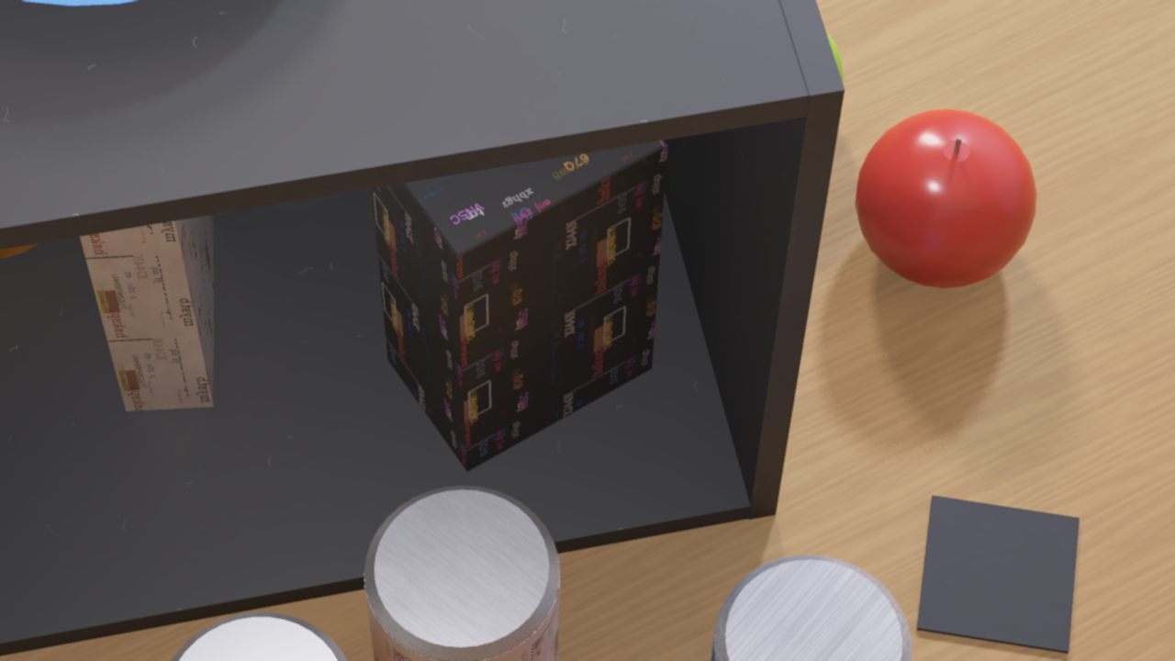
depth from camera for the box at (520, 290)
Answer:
105.5 cm
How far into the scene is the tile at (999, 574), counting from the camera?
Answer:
114.0 cm
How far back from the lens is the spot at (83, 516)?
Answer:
113.7 cm
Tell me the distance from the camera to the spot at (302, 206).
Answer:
122.1 cm
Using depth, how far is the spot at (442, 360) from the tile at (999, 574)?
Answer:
25.4 cm
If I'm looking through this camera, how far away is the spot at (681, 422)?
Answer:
116.5 cm
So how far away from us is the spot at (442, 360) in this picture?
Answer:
109.7 cm
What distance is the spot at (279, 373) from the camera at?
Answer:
117.5 cm
